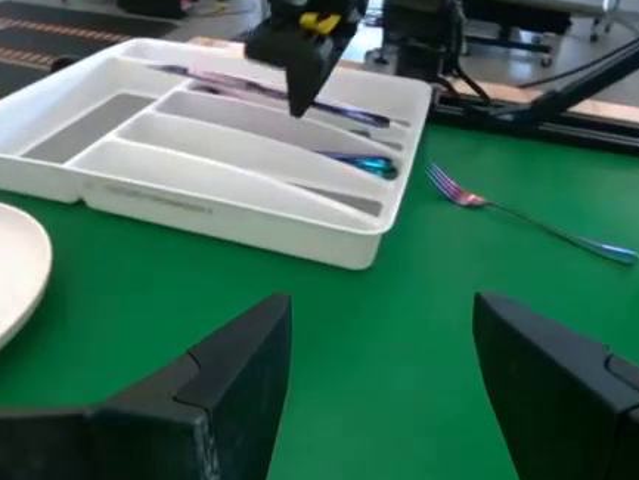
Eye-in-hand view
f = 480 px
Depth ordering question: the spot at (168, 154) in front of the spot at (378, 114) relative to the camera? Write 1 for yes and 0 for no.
1
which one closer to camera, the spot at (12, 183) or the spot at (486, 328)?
The spot at (486, 328).
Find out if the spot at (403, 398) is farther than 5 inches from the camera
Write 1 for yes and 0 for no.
1
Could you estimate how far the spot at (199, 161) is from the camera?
15.6 inches.
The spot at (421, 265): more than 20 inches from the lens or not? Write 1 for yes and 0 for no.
0
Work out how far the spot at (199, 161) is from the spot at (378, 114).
9.6 inches.
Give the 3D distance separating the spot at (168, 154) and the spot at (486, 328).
14.0 inches.
